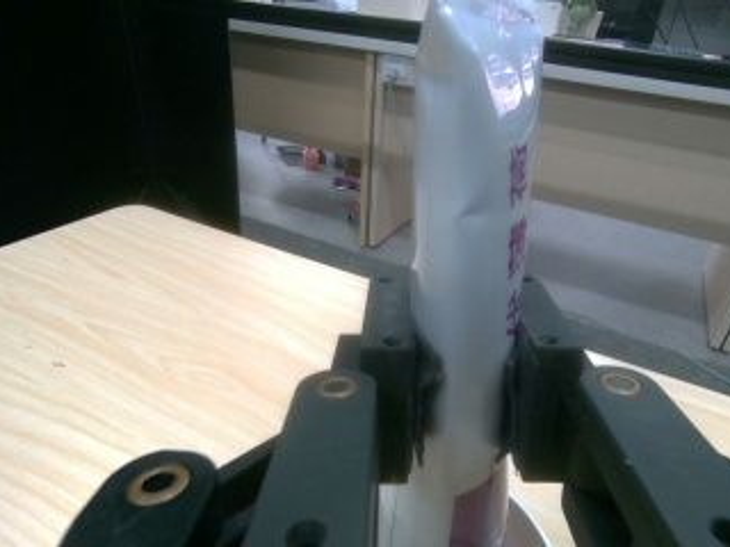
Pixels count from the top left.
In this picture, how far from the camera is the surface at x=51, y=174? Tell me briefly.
Depth: 1.19 meters.
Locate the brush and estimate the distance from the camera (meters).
I don't see the brush anywhere in the frame.
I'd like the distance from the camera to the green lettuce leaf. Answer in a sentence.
I can't answer that: there isn't a green lettuce leaf in the photo.
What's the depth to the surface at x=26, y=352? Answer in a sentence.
I'd say 0.34 meters.
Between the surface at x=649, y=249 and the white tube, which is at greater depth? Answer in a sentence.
The surface at x=649, y=249 is further.
